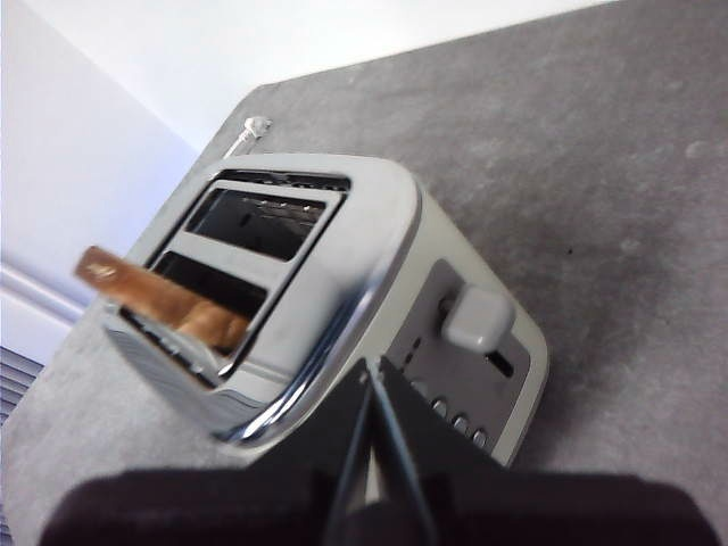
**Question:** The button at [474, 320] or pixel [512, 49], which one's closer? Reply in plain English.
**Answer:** Closer: the button at [474, 320]

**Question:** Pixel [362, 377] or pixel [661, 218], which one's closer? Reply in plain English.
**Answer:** Closer: pixel [362, 377]

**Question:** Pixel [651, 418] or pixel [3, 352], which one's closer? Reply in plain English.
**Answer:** Closer: pixel [651, 418]

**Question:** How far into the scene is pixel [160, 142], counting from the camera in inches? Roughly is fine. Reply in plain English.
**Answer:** Maybe 51in.

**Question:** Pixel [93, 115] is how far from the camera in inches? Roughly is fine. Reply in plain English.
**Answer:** Roughly 46in from the viewpoint.

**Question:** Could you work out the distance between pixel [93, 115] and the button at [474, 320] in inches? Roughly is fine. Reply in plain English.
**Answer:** approx 49in

